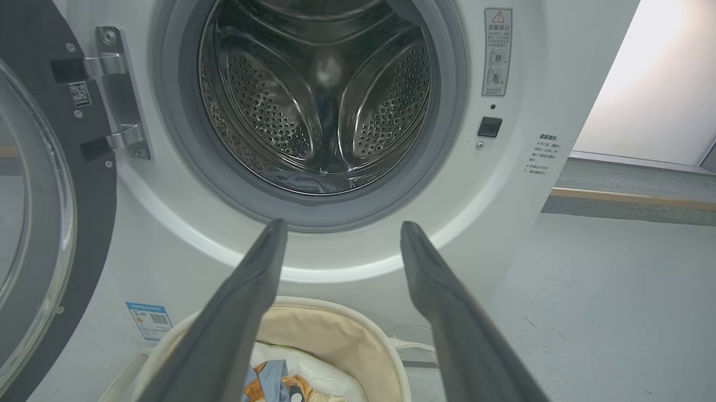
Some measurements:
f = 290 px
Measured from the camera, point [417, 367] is 56 centimeters away.
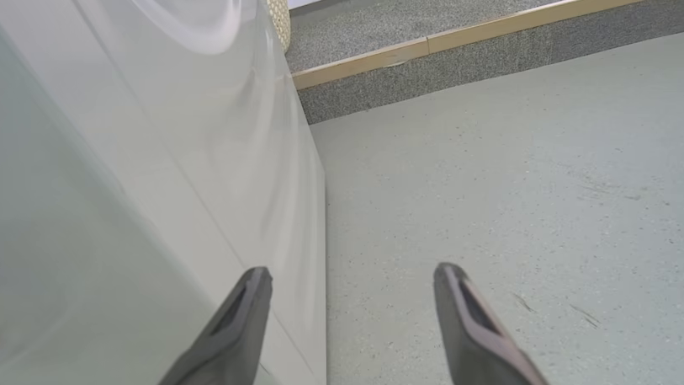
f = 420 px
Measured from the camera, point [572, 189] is 59 centimeters away.
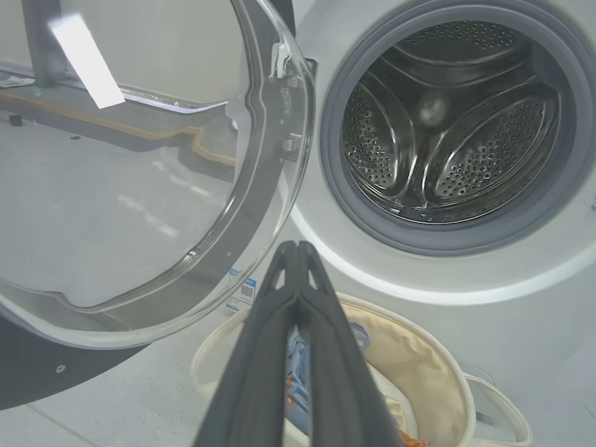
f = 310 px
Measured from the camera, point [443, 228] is 46 centimeters away.
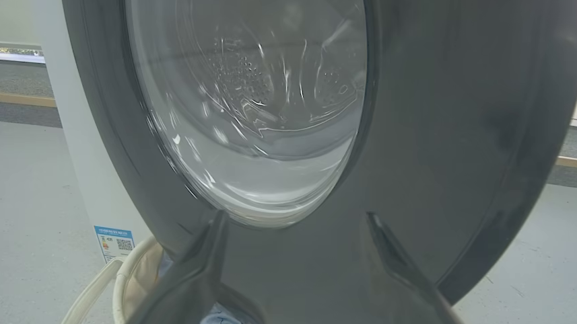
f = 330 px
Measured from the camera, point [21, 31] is 126 centimeters away.
